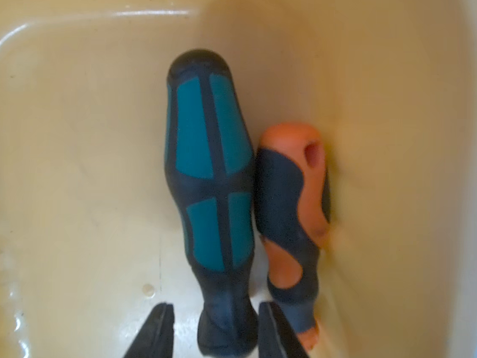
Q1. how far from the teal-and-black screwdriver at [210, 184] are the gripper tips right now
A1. 46mm

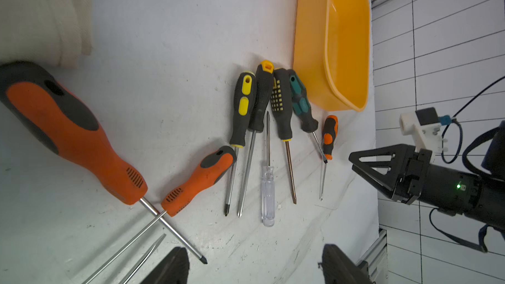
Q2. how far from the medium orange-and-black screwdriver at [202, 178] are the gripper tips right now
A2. 94mm

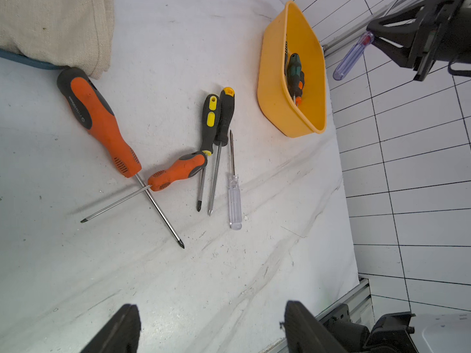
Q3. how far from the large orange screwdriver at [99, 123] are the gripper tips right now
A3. 171mm

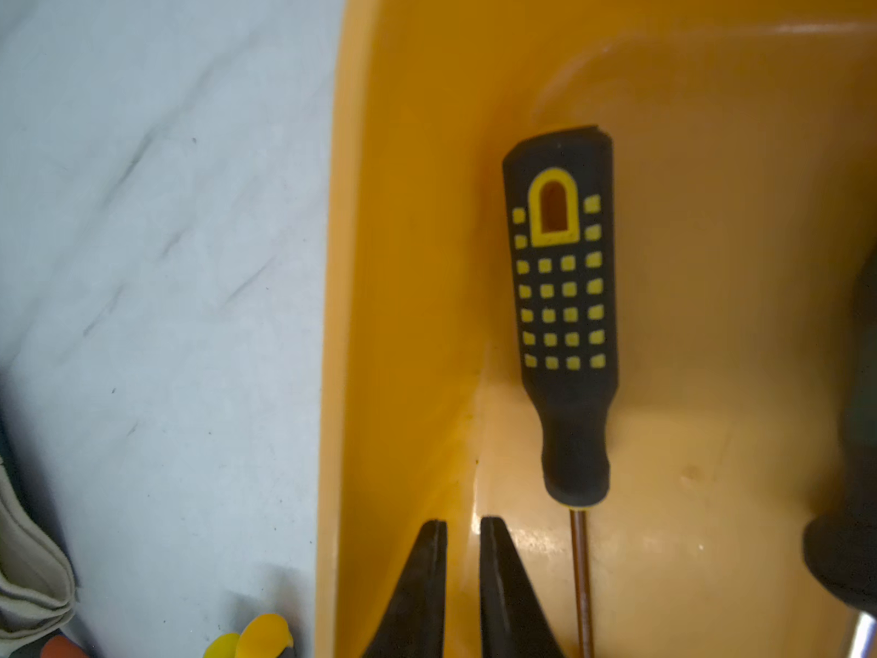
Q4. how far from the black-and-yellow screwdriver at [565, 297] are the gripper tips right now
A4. 63mm

